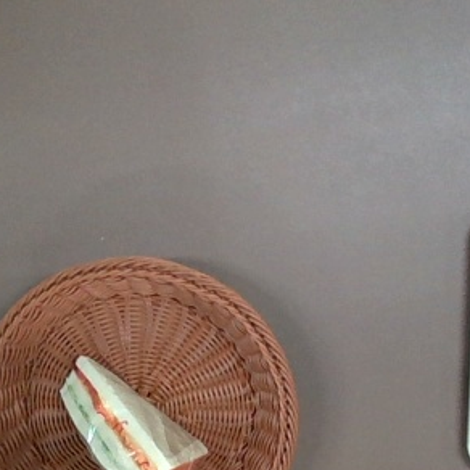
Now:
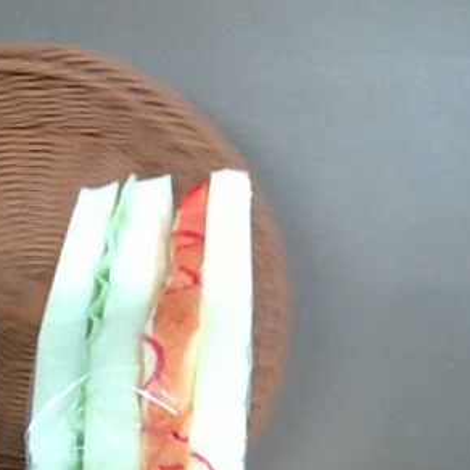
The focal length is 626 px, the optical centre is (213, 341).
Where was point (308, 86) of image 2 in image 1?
[284, 238]
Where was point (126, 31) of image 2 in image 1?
[162, 225]
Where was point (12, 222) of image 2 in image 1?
[109, 357]
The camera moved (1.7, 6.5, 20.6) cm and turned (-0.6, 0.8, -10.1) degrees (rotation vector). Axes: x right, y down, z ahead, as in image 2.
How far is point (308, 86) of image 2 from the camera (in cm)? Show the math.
Match in image 1: (284, 238)
Lens distortion: small
With the camera's turn undone = (284, 238) rotated by (0.6, -0.8, 10.1) degrees = (293, 245)
Disparity in y = 245 − 86 = 159 px
Pixels from centre = 245 − 341 = -96 px
Depth = (focal length × move down − pixels from centre × move ahead) ÷ disparity = (626 × 6.5 − (-96) × 20.6) ÷ 159 = (4069 − (-1977.6)) ÷ 159 = 6046.6 ÷ 159 = 38.0 cm
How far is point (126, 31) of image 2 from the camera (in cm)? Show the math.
Match in image 1: (162, 225)
Lens distortion: small
With the camera's turn undone = (162, 225) rotated by (0.6, -0.8, 10.1) degrees = (175, 210)
Disparity in y = 210 − 31 = 179 px
Pixels from centre = 210 − 341 = -131 px
Depth = (focal length × move down − pixels from centre × move ahead) ÷ disparity = (626 × 6.5 − (-131) × 20.6) ÷ 179 = (4069 − (-2698.6)) ÷ 179 = 6767.6 ÷ 179 = 37.8 cm
